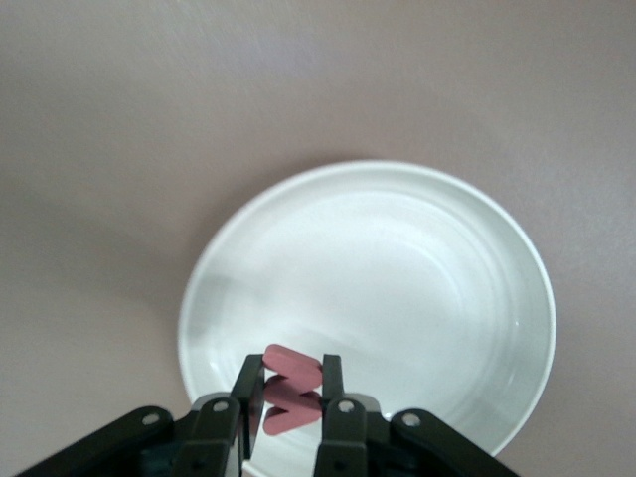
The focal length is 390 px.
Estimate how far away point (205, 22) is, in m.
0.189
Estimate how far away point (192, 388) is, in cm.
20.8
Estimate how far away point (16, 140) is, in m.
0.199
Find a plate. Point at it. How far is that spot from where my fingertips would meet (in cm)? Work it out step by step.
Where the fingertips would meet: pixel (295, 380), depth ~ 16.4 cm
Plate: pixel (388, 265), depth ~ 21.2 cm
Ahead = object depth - fingertip depth = 21.2 - 16.4 = 4.8 cm
Right of the fingertips ~ 4.8 cm
Down from the fingertips ~ -4.6 cm
Total distance = sqrt(ahead**2 + right**2 + down**2) = sqrt(4.8**2 + 4.8**2 + (-4.6)**2) = 8.2 cm
